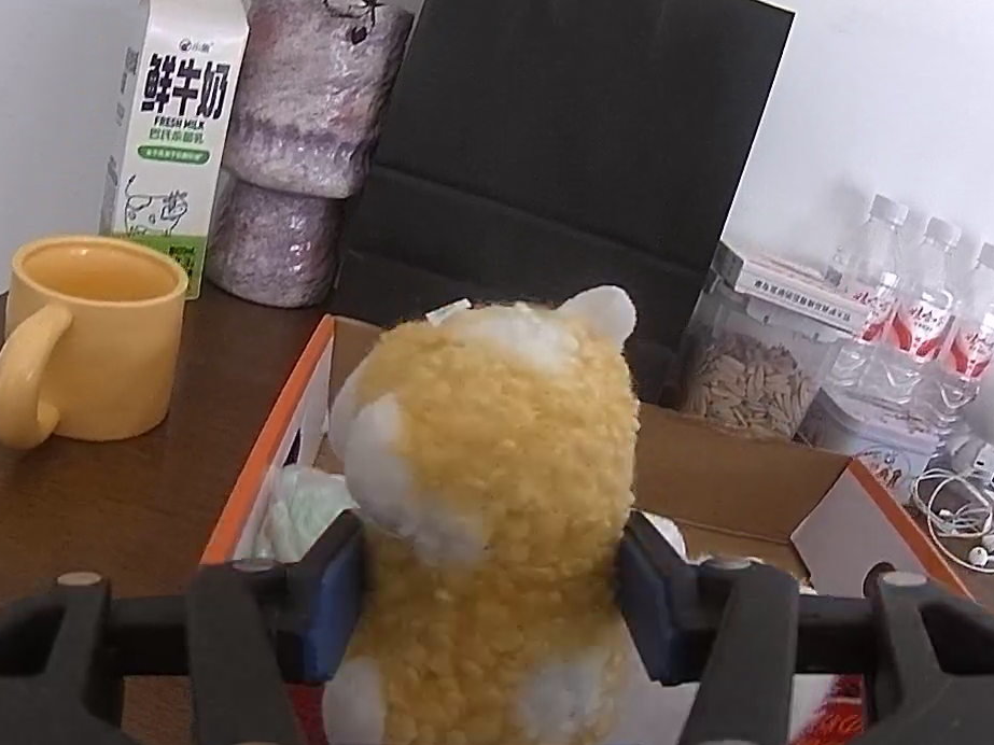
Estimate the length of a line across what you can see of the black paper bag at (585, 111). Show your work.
True size: about 24.8 cm
Edge pixels: (409, 51), (742, 165)
Apparent size = sqrt((742 - 409)^2 + (165 - 51)^2) = 352 px
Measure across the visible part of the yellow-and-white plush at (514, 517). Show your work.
True size: about 4.3 cm
Edge pixels: (361, 516), (625, 519)
Apparent size = sqrt((625 - 361)^2 + (519 - 516)^2) = 264 px
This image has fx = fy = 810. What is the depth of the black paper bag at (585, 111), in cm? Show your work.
Depth = focal length * true size / apparent size = 810 * 24.8 / 352 = 57.1 cm
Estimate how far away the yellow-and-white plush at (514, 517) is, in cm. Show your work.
Depth = focal length * true size / apparent size = 810 * 4.3 / 264 = 13.2 cm
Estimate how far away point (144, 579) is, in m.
0.29
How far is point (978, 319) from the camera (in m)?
0.65
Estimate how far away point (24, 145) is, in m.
0.68
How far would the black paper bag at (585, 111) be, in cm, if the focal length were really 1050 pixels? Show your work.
Depth = focal length * true size / apparent size = 1050 * 24.8 / 352 = 74.0 cm
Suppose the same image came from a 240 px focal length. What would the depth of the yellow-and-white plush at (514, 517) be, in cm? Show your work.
Depth = focal length * true size / apparent size = 240 * 4.3 / 264 = 3.9 cm
